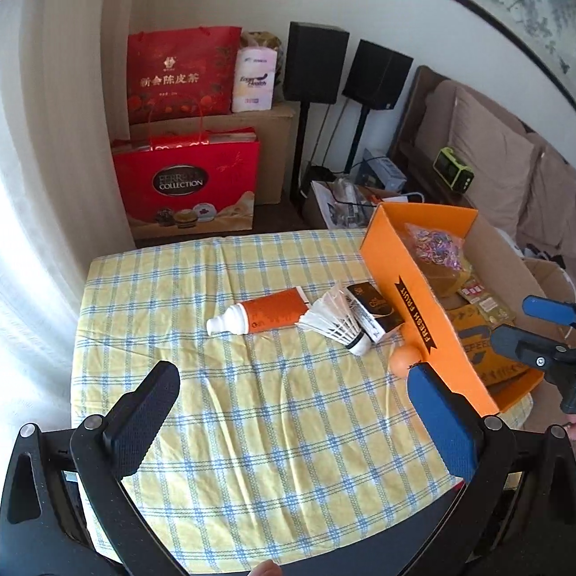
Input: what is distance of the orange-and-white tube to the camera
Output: 29.4 centimeters
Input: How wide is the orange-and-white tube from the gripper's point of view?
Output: 3.5 centimeters
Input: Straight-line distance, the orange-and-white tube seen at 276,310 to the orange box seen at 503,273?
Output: 39.7 centimeters
